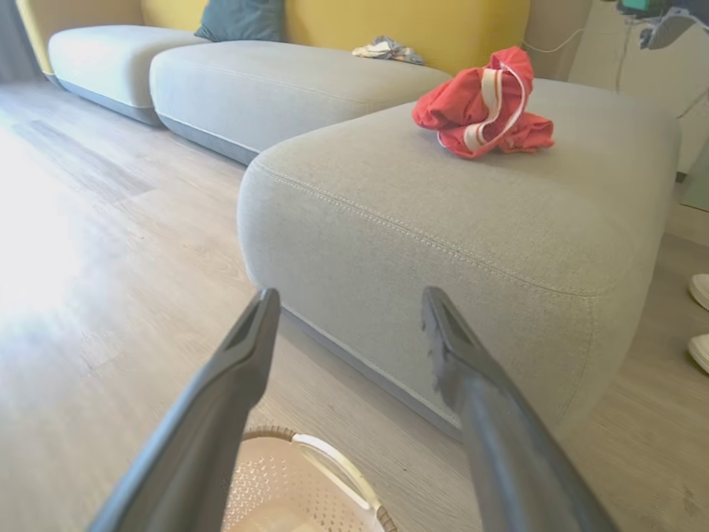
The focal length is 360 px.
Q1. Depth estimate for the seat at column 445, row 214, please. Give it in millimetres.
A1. I'd say 404 millimetres.

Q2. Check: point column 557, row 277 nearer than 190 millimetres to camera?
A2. no

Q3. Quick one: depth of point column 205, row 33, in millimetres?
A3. Its depth is about 1637 millimetres.

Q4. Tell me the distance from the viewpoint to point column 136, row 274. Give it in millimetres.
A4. Point column 136, row 274 sits about 855 millimetres away.

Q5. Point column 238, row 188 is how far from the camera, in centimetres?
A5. I'd say 123.1 centimetres.

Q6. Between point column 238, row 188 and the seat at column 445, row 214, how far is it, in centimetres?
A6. approx 98.6 centimetres

